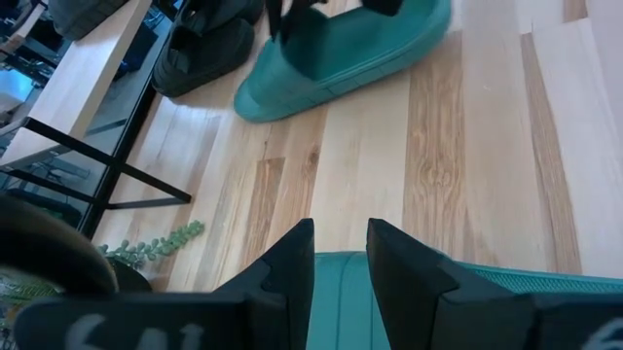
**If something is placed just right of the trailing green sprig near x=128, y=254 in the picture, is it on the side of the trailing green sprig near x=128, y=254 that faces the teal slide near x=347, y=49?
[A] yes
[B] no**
[A] yes

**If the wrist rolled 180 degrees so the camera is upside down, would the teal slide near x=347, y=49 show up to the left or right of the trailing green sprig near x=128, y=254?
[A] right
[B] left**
[B] left

